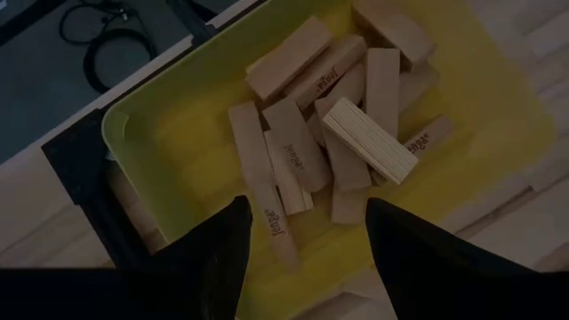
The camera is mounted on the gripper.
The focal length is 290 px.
Q1. Suppose someone at the camera is told the wooden plank at <382, 58> is leftward of the tan wooden block at <283, 116>. Were they told the truth?
A1. no

Q2. If the wooden plank at <382, 58> stays put and the tan wooden block at <283, 116> is nudged so they separate, which way is the tan wooden block at <283, 116> nudged, left or right, as the camera sees it?
A2. left

